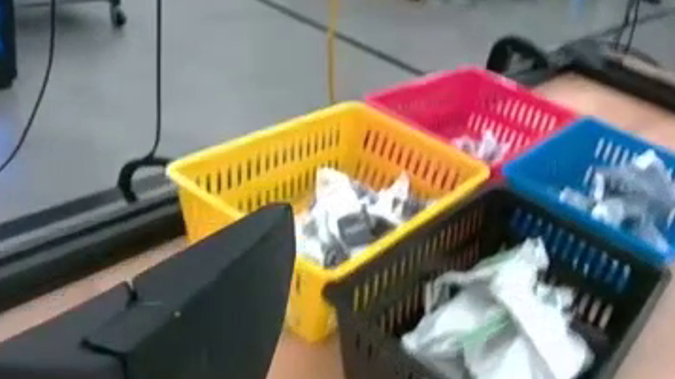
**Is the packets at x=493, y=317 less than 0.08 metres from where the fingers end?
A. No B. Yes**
A.

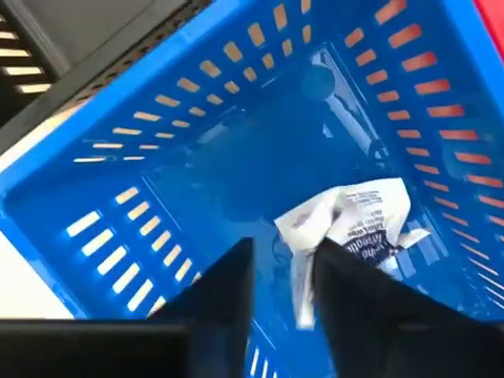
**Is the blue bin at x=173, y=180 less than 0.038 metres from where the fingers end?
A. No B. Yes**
A.

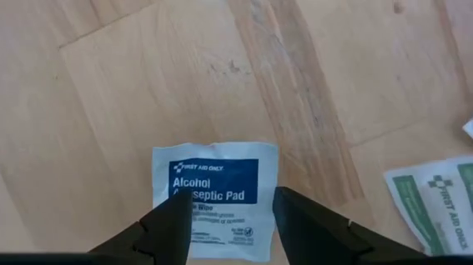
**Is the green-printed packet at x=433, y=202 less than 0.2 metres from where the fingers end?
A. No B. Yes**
B.

